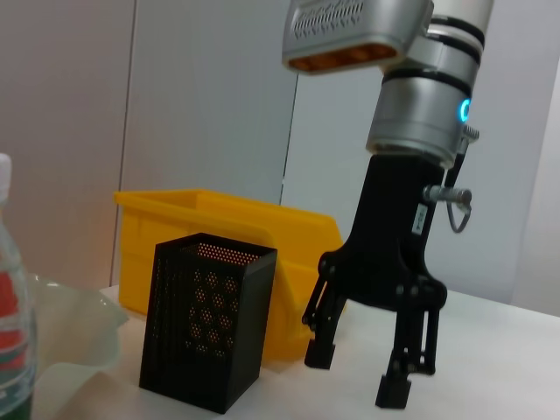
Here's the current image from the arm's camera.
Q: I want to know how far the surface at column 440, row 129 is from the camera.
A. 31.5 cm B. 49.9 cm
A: A.
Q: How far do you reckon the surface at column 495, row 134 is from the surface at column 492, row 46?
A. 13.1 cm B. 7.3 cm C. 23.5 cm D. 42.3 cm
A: A.
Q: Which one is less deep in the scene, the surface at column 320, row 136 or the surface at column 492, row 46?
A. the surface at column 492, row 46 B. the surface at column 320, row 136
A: A.
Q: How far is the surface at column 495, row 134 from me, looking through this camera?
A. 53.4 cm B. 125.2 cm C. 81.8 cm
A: C.
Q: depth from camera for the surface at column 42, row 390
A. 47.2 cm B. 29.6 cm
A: B.
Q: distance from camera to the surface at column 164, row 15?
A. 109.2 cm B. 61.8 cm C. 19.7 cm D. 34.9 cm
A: B.
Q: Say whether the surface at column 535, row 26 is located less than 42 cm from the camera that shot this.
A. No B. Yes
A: A.
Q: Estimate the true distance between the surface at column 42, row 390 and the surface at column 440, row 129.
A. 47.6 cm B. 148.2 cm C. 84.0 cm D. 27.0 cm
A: D.
